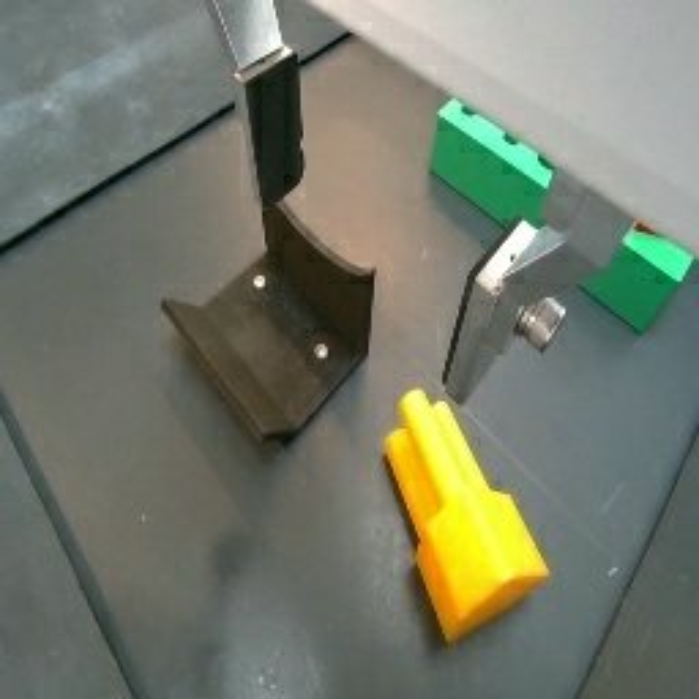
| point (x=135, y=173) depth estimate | 17.2 inches |
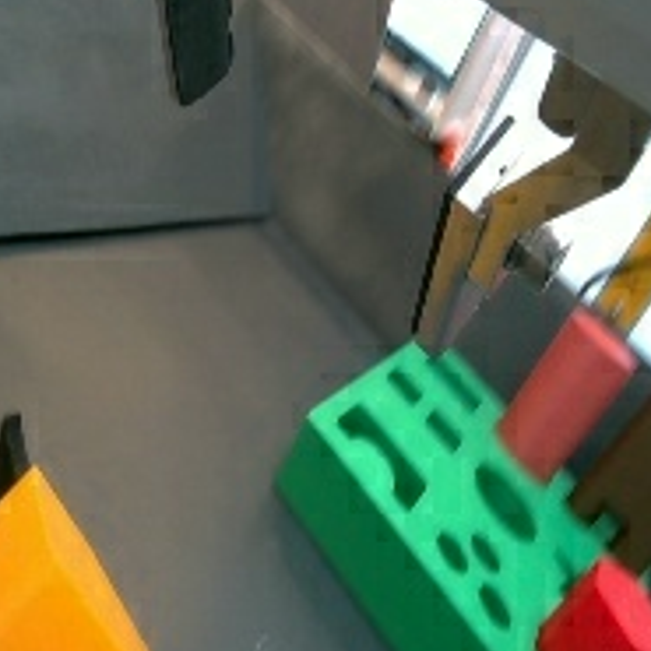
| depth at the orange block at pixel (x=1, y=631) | 5.0 inches |
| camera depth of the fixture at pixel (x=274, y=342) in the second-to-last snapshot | 13.3 inches |
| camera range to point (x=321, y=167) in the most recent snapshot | 23.9 inches |
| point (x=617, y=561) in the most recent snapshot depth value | 17.7 inches |
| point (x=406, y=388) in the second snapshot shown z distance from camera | 18.1 inches |
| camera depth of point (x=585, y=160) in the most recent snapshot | 3.4 inches |
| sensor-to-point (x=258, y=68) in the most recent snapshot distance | 24.9 inches |
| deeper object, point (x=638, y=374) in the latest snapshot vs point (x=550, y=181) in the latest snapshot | point (x=638, y=374) in the latest snapshot |
